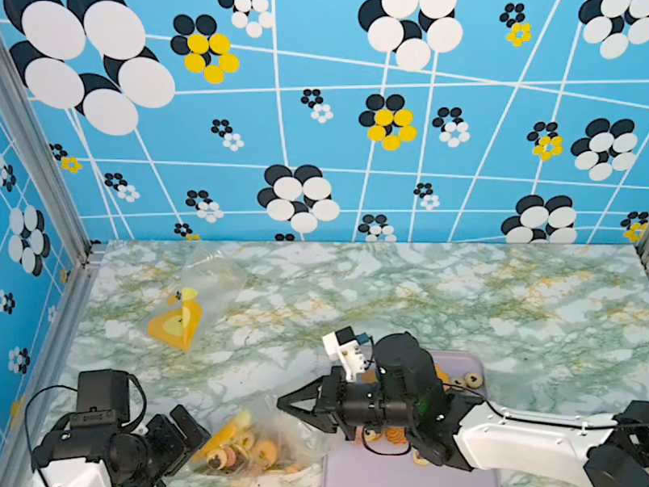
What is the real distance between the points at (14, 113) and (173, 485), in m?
0.666
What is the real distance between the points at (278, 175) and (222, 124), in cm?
14.6
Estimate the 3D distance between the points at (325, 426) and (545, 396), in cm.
44.6
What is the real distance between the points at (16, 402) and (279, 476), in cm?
50.7
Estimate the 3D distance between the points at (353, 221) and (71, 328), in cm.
58.9
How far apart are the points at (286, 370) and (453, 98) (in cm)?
55.2
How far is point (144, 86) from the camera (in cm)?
99.2
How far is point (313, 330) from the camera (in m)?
1.102
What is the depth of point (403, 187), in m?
1.162
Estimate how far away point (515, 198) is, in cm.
119.5
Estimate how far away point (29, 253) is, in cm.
108.8
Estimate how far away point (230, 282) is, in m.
1.123
